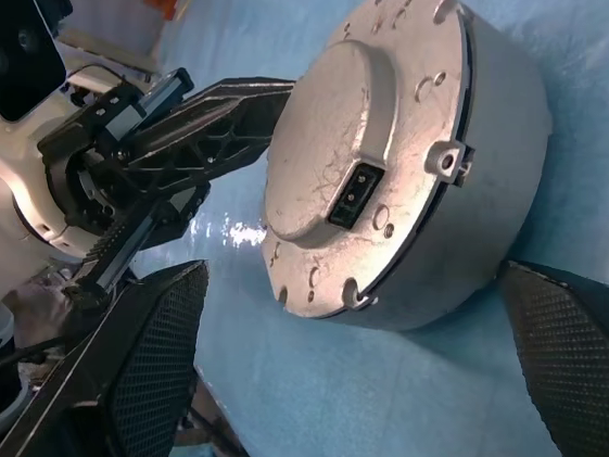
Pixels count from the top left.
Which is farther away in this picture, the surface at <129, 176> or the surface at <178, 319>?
the surface at <129, 176>
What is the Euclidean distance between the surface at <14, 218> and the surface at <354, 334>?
15.8cm
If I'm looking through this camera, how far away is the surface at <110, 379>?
6.0cm
